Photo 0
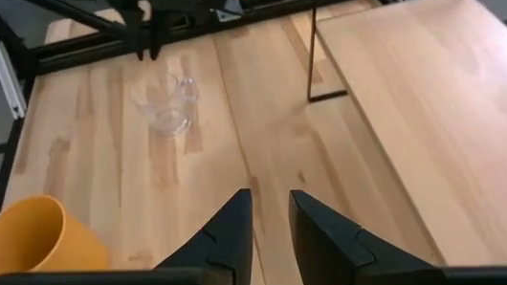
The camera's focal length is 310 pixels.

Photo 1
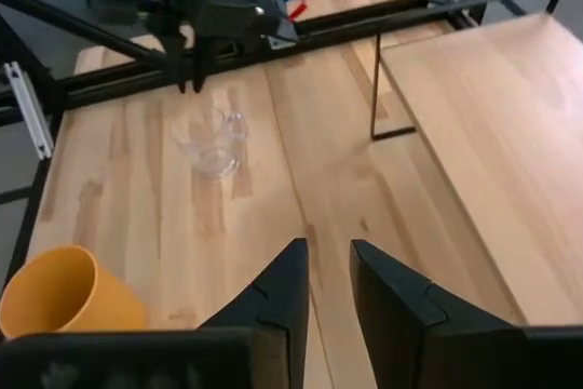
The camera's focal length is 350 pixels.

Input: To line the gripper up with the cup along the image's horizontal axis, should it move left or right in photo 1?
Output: left
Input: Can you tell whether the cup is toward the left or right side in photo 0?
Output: left
